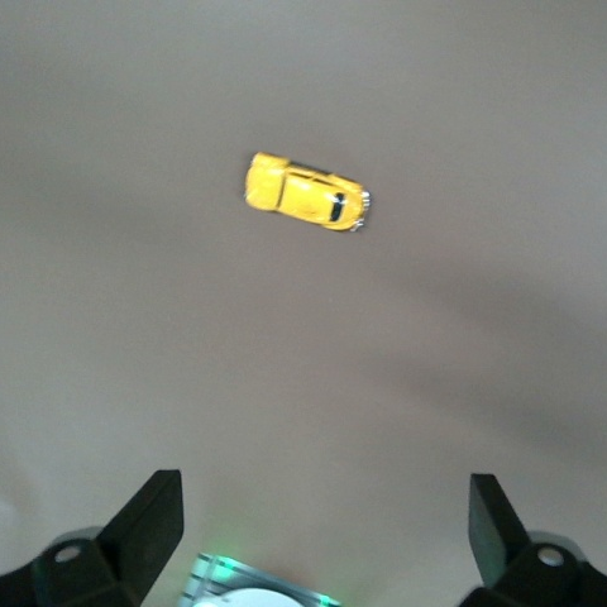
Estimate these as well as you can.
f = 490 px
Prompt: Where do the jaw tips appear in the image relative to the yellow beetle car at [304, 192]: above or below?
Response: Below.

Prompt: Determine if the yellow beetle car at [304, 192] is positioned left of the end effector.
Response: Yes.

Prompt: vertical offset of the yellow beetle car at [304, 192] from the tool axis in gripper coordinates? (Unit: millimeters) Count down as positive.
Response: -124

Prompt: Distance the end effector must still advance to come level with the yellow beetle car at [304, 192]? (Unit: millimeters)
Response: 260

